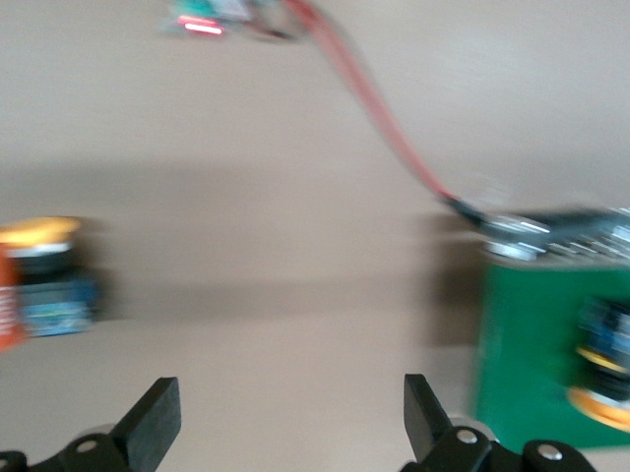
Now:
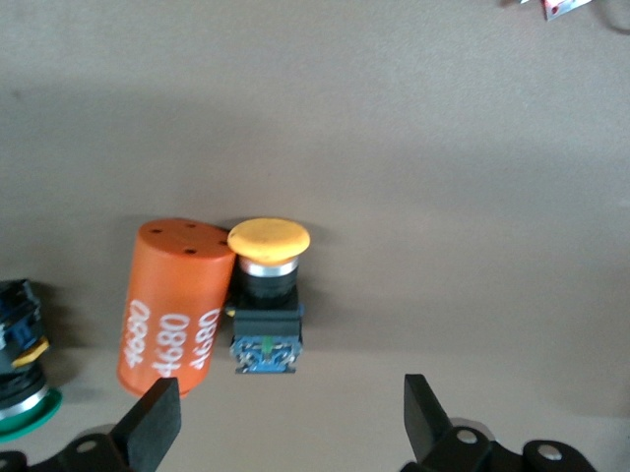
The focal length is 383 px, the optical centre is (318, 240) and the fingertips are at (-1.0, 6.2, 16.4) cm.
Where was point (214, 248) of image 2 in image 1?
out of view
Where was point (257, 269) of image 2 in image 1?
[24, 252]
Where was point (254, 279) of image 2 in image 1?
[24, 260]
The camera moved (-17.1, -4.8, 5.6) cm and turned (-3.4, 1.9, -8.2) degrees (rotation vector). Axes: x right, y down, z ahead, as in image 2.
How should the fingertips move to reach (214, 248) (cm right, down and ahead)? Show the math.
Same point in image 1: out of view, so can't triangulate
Depth by eye ~ 17.7 cm
Right of the camera = (x - centre x) * depth / focal length = (214 - 318) * 17.7 / 383 = -4.8 cm
Down from the camera = (y - centre y) * depth / focal length = (248 - 240) * 17.7 / 383 = 0.4 cm
Offset = (right, down, depth) - fingertips = (-4.8, 0.4, 17.7) - (-1.0, 6.2, 16.4) = (-3.8, -5.8, 1.3) cm
Would closing now pinch that exact spot? no
